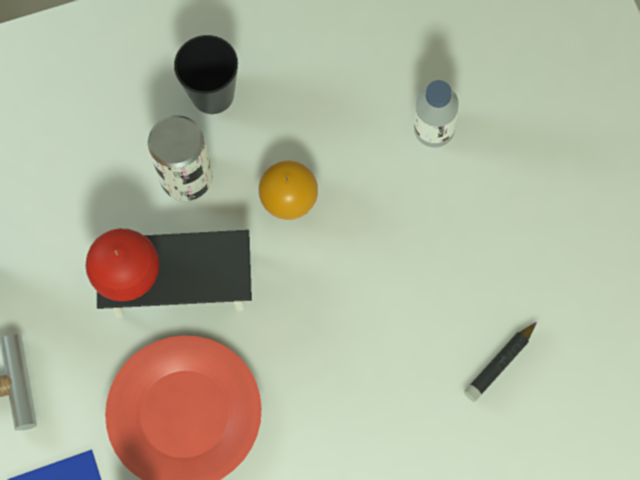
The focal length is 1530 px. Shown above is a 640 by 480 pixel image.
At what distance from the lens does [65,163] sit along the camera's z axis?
1897 mm

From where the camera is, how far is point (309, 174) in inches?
71.88

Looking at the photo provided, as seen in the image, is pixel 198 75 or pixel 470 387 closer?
pixel 470 387

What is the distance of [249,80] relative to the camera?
6.319 feet

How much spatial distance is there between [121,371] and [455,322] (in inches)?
15.75

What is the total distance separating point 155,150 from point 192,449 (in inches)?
13.79

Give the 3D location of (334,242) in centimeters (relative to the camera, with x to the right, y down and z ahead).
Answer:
(1.8, 0.3, 185.6)

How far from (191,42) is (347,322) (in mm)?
388

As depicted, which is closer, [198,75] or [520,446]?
[520,446]

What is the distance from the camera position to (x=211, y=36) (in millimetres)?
1847

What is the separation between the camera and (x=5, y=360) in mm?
1796

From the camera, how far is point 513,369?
5.911 ft

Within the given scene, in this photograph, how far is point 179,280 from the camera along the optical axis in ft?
5.844

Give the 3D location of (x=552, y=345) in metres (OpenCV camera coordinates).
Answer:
(0.276, 0.125, 1.809)

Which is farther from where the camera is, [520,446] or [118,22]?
[118,22]

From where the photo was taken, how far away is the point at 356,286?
1.838m

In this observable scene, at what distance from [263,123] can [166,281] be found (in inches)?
10.07
